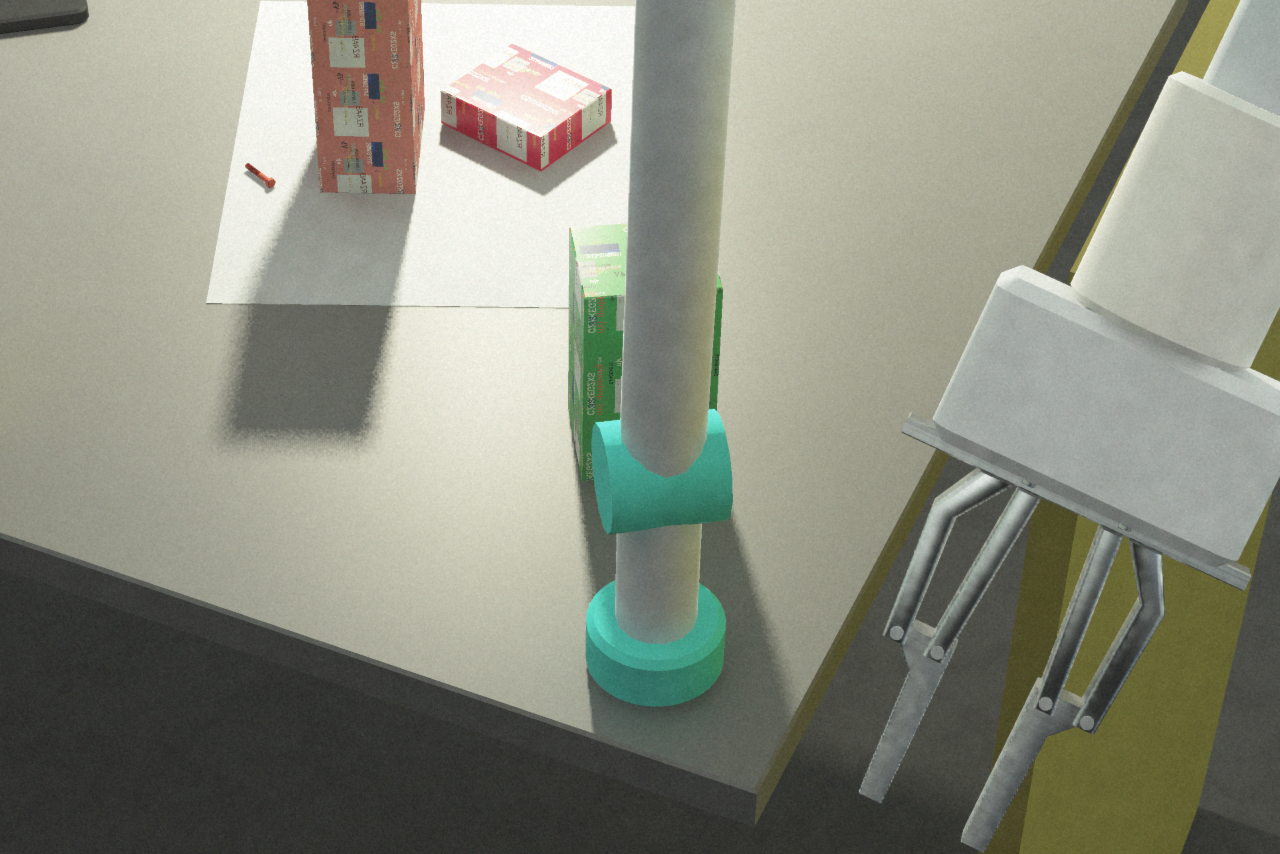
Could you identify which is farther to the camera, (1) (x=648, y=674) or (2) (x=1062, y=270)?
(2) (x=1062, y=270)

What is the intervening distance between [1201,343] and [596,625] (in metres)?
0.62

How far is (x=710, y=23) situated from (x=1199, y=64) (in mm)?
227

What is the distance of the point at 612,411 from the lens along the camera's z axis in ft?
5.06

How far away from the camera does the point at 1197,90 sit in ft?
2.82

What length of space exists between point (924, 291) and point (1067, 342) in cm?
84.2

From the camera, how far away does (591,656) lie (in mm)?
1444

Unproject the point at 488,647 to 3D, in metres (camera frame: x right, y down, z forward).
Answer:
(-0.082, 0.119, 1.473)

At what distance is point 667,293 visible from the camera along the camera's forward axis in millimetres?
1268

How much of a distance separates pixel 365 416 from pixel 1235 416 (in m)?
0.82

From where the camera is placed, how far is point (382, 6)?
168.3 centimetres

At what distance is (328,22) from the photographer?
66.58 inches

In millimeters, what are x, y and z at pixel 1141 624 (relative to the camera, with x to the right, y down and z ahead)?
(165, 65, 901)

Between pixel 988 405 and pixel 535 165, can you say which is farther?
pixel 535 165

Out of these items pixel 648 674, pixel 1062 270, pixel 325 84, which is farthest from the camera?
pixel 1062 270

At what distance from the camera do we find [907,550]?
9.167 feet

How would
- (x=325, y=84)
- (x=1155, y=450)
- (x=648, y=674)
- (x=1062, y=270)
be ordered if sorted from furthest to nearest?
(x=1062, y=270), (x=325, y=84), (x=648, y=674), (x=1155, y=450)

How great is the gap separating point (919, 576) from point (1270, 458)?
12.2cm

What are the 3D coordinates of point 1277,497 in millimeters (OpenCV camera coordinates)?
(668, 74, 2867)

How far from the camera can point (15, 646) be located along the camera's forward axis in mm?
2665

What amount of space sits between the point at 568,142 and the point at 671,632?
1.606ft

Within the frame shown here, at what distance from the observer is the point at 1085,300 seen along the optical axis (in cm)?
88.1

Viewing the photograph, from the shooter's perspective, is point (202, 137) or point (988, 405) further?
point (202, 137)
